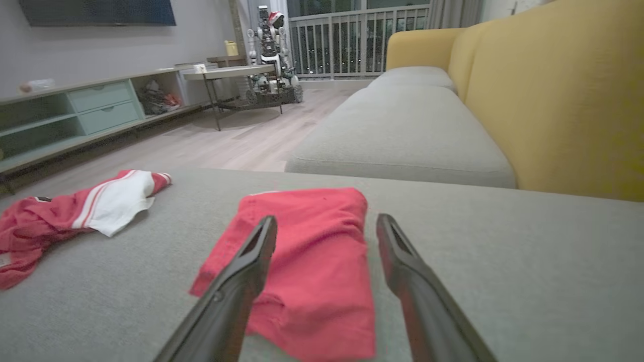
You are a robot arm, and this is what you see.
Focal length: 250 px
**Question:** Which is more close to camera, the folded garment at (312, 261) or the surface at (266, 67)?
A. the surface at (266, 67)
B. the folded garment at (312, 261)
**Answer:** B. the folded garment at (312, 261)

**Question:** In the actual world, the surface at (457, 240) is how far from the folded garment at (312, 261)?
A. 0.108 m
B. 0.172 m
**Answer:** B. 0.172 m

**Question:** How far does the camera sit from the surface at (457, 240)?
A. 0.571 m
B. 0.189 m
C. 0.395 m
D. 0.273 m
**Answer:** D. 0.273 m

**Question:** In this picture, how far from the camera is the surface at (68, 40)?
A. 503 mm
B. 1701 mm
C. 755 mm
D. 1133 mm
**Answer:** B. 1701 mm

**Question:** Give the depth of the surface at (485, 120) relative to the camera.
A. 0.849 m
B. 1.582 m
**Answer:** A. 0.849 m

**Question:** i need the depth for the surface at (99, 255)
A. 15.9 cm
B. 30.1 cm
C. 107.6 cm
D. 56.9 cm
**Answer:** B. 30.1 cm

